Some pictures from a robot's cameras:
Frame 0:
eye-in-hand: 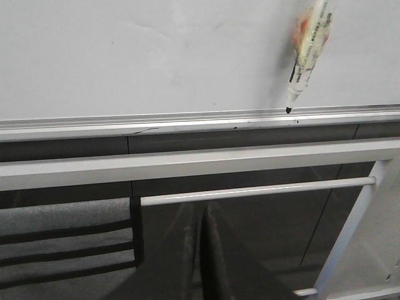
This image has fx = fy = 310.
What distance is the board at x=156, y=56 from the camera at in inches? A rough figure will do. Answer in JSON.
{"estimate_in": 10}

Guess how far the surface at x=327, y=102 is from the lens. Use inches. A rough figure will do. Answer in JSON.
{"estimate_in": 12}

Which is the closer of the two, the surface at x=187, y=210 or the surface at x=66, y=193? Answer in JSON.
{"estimate": "surface at x=187, y=210"}

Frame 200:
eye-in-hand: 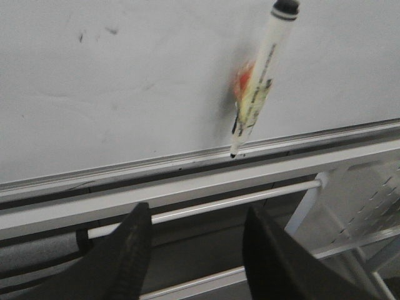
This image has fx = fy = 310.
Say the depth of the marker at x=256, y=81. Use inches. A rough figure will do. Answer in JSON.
{"estimate_in": 8}

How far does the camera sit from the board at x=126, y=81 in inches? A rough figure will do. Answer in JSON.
{"estimate_in": 8}

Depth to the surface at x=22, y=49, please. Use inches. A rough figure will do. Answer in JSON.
{"estimate_in": 7}

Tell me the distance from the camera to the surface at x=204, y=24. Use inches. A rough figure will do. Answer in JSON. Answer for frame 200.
{"estimate_in": 8}

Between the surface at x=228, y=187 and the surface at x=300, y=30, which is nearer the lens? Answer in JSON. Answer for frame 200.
{"estimate": "surface at x=300, y=30"}

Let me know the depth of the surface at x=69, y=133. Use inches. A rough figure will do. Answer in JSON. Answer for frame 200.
{"estimate_in": 9}

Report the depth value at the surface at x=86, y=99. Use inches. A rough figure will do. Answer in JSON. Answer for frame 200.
{"estimate_in": 8}

